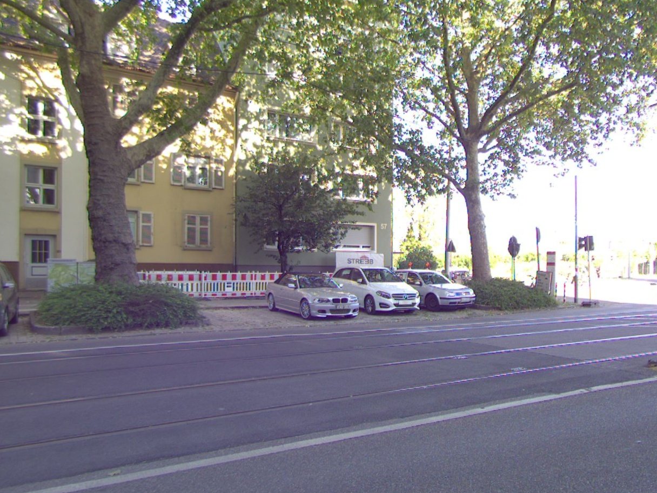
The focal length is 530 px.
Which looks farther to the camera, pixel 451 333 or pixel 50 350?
pixel 451 333

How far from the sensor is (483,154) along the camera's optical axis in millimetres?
26268

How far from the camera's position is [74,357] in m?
8.31

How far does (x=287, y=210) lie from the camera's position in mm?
24564

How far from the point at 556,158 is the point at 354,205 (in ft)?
37.9

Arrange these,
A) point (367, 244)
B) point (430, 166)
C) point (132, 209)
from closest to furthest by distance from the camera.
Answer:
point (430, 166) < point (132, 209) < point (367, 244)

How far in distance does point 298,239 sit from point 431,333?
19753 millimetres

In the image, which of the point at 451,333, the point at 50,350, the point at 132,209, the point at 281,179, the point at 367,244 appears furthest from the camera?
the point at 367,244

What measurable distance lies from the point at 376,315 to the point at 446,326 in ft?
14.0

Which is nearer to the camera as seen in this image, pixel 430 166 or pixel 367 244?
pixel 430 166

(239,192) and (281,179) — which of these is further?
(239,192)

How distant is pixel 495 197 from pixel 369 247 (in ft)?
28.4

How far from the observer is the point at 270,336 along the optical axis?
10.5 metres

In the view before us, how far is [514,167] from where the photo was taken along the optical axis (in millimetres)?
23897

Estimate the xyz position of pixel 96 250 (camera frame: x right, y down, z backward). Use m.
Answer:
(-6.07, 0.11, -14.54)

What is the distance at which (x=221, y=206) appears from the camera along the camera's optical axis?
2826 centimetres

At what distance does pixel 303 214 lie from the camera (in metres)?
24.3

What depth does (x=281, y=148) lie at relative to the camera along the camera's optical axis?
96.9 feet

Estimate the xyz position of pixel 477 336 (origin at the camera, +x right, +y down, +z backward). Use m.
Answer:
(2.99, 1.73, -10.37)

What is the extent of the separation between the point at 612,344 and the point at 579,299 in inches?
544

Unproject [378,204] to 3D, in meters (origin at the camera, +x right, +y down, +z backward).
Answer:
(3.08, -2.48, -32.43)

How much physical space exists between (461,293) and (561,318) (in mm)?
4947

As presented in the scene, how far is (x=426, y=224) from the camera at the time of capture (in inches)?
2647
